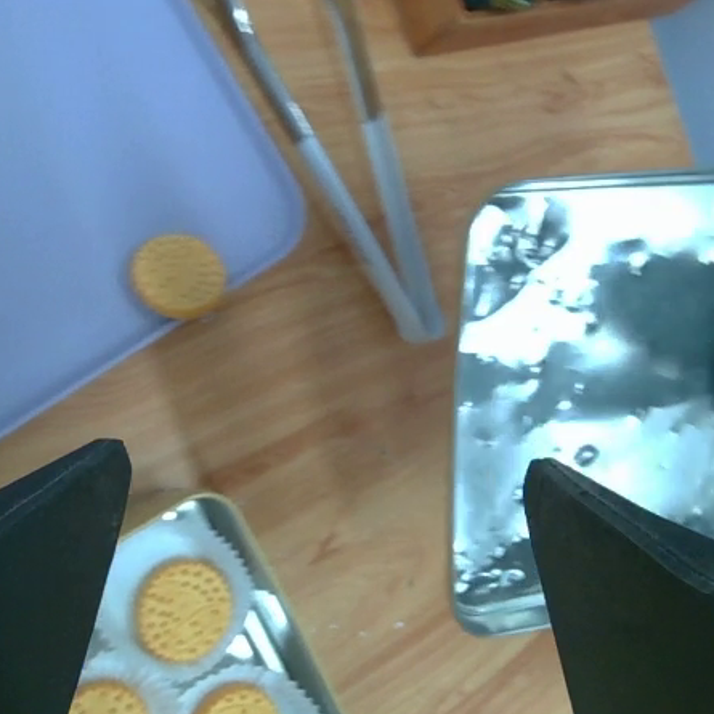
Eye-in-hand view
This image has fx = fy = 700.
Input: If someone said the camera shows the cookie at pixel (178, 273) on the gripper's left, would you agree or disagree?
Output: agree
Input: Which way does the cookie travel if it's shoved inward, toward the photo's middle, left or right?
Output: right
